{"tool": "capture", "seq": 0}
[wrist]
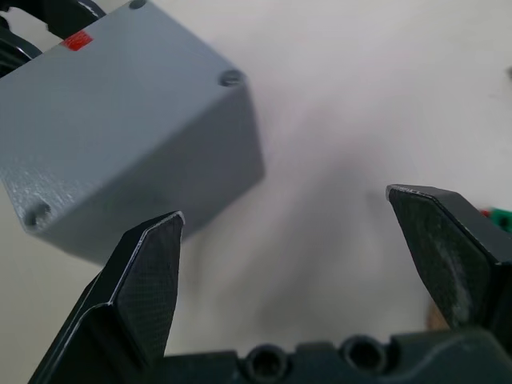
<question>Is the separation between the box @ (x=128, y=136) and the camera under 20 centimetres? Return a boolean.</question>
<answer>true</answer>
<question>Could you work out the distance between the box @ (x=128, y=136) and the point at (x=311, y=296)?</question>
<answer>8.4 centimetres</answer>
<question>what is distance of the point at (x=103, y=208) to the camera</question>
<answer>8.7 centimetres</answer>
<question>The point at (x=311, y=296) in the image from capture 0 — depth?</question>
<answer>11.7 centimetres</answer>
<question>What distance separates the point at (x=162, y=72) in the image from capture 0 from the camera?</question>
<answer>10.0 centimetres</answer>
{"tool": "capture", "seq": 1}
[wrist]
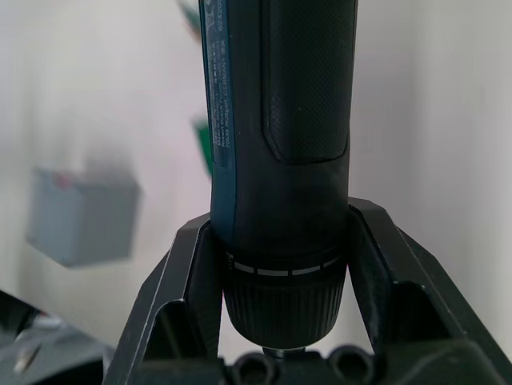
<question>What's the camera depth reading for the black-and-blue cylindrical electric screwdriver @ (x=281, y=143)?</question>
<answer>6.7 centimetres</answer>
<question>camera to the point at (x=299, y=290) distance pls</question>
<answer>7.9 centimetres</answer>
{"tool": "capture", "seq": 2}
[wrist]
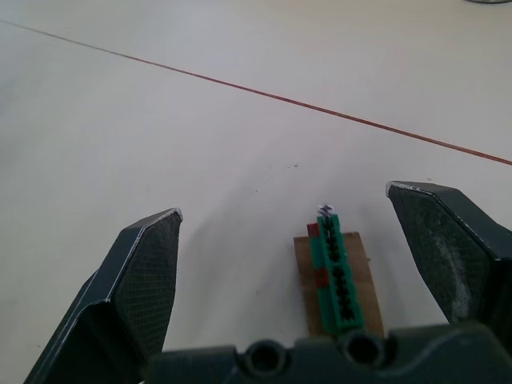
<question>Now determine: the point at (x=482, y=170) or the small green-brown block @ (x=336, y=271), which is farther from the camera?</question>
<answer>the point at (x=482, y=170)</answer>
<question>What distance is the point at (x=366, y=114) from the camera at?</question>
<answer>16.8 centimetres</answer>
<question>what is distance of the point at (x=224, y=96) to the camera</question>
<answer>19.9 centimetres</answer>
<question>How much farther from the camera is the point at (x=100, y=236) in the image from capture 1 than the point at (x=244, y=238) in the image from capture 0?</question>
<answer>12.2 centimetres</answer>
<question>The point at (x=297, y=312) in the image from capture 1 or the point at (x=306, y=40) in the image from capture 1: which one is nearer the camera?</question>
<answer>the point at (x=306, y=40) in the image from capture 1</answer>
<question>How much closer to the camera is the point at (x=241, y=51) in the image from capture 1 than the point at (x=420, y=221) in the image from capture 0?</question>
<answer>2.1 centimetres</answer>
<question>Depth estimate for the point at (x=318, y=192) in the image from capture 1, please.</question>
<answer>7.2 centimetres</answer>
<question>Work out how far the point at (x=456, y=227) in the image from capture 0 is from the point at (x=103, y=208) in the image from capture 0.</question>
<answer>8.9 centimetres</answer>
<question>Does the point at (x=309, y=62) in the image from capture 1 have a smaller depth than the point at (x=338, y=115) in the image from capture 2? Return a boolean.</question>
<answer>true</answer>
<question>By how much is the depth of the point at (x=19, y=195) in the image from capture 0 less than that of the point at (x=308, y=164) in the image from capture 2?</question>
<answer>7.1 centimetres</answer>
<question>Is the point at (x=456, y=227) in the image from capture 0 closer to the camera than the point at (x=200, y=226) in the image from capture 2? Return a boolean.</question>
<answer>true</answer>
